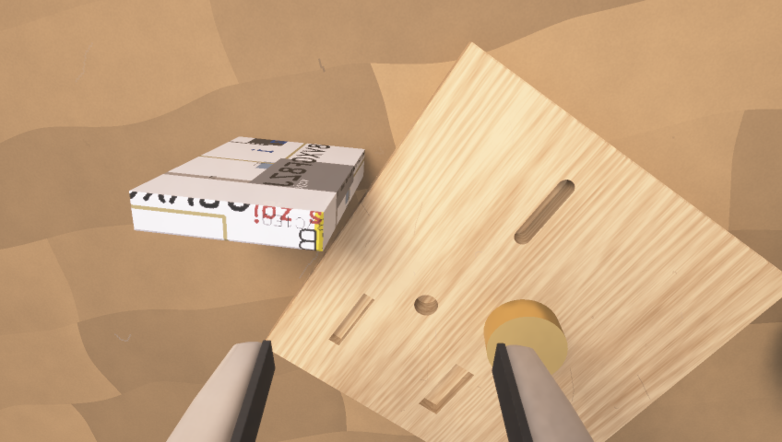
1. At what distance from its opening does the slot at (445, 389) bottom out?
approx. 5 millimetres
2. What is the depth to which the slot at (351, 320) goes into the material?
approx. 5 millimetres
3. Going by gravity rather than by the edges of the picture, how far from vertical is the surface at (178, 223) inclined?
approx. 90 degrees
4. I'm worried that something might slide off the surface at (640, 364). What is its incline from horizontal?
approx. 0 degrees
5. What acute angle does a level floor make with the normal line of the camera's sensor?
approx. 68 degrees
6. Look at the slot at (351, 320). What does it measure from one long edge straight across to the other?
approx. 5 millimetres
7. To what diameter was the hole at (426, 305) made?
approx. 9 millimetres
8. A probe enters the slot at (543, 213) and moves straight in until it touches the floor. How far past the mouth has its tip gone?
approx. 10 millimetres
